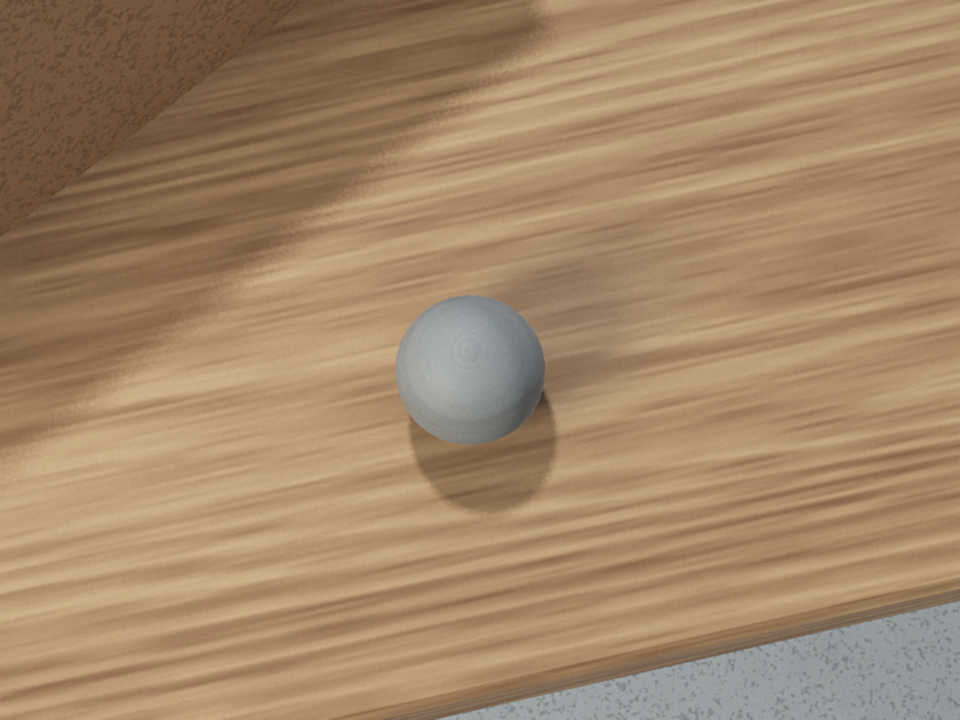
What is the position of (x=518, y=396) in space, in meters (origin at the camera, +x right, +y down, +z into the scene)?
(0.007, 0.007, 0.349)

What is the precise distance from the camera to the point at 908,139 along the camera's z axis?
1.266 feet

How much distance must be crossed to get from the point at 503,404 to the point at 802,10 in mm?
113

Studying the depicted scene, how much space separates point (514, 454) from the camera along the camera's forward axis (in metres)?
0.37

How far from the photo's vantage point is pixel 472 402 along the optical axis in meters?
0.35

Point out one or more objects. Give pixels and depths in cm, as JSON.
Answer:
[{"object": "ball", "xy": [470, 370], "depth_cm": 34.5}]

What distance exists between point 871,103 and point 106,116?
0.15m

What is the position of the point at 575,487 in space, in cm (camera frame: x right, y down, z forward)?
(1.9, 2.5, 36.7)

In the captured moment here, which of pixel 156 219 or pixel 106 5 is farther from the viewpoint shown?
pixel 156 219

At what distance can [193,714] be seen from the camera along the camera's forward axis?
356 millimetres

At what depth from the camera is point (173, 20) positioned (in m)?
0.36

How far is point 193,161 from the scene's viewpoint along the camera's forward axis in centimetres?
38.6

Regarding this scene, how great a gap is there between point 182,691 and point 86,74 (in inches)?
4.64

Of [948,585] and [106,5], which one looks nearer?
[106,5]

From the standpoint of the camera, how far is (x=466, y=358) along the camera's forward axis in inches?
13.58

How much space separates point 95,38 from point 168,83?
3.6 centimetres

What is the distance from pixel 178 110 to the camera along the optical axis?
0.39 meters
